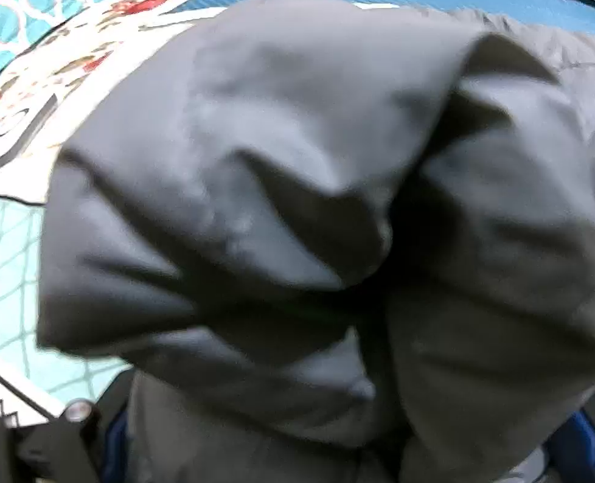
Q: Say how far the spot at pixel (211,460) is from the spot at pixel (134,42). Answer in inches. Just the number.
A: 15.2
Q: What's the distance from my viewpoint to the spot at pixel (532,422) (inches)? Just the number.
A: 2.0
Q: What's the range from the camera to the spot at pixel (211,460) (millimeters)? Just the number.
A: 88
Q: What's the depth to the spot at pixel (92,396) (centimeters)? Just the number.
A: 10.2
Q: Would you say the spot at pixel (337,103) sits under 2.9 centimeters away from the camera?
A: No
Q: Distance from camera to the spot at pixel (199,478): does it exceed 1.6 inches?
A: Yes
